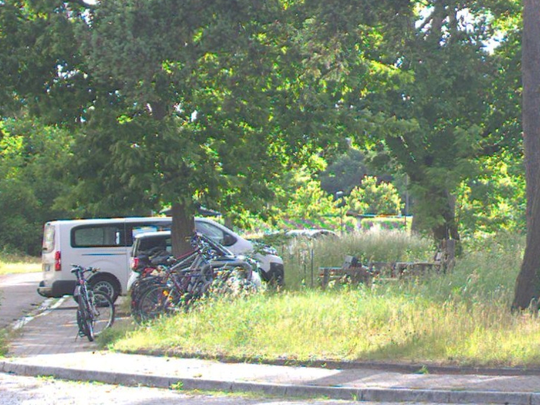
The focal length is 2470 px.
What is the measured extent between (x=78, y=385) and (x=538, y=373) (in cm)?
469

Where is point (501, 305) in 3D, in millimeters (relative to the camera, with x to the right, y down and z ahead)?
(2942, 1290, 31368)

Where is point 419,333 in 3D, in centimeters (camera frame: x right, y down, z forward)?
(171, 150, 2842)

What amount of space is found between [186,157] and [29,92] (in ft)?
9.64

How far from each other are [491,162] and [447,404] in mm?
41448

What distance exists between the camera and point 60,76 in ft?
143

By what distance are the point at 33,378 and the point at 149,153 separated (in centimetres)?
1665

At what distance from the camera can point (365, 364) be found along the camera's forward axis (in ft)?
83.7

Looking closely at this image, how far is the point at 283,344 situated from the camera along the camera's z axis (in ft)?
89.8

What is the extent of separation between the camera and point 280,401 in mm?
22405

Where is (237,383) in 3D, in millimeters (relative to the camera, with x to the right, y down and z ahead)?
(-315, 1776, 24406)

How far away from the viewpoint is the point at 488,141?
63.0m

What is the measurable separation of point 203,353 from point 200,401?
219 inches

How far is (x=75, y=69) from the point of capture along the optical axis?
44.2m

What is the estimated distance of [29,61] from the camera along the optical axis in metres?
42.6

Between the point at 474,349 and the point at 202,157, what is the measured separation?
17.8 metres

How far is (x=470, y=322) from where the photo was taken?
95.3 ft

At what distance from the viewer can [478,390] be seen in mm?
22542
